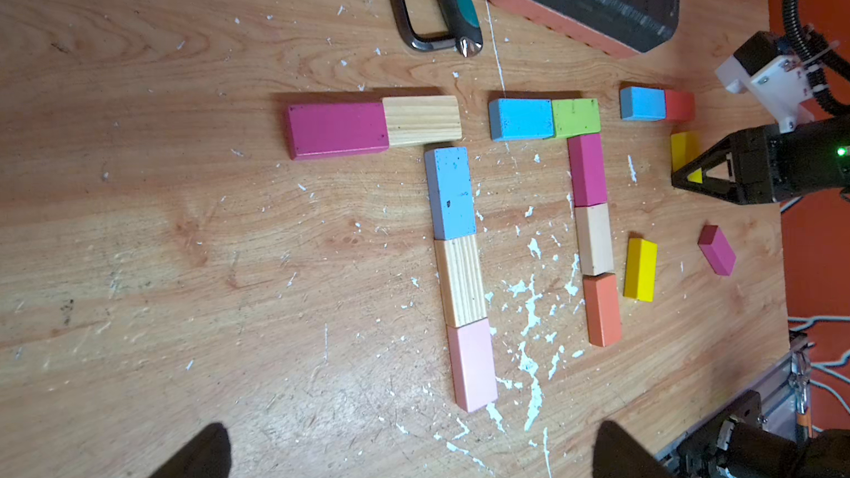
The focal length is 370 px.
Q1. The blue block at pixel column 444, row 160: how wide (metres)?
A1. 0.031 meters

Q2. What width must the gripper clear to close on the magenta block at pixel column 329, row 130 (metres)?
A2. 0.029 meters

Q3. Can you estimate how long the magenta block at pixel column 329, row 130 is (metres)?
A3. 0.061 meters

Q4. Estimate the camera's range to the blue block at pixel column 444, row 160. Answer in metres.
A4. 0.262 meters

